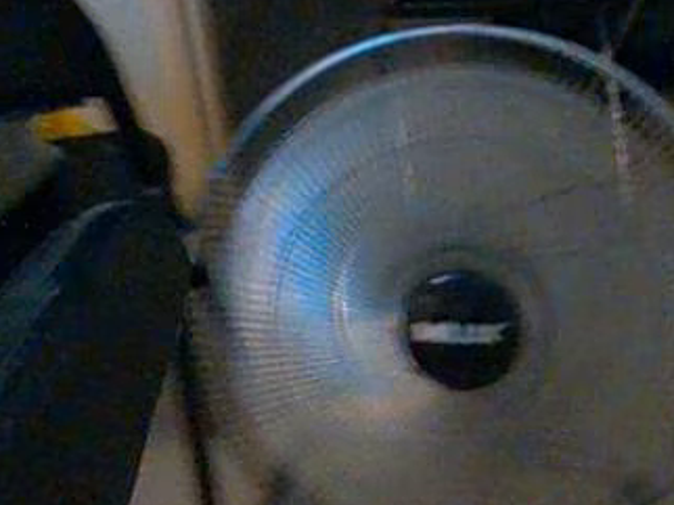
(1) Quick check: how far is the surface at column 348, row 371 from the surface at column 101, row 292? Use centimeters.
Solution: 58cm
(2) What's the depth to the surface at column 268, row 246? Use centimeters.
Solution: 63cm
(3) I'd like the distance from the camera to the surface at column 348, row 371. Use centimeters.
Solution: 65cm
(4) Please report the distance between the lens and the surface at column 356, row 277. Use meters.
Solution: 0.63m
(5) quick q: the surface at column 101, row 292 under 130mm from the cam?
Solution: yes
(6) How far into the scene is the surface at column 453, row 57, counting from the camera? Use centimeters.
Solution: 57cm
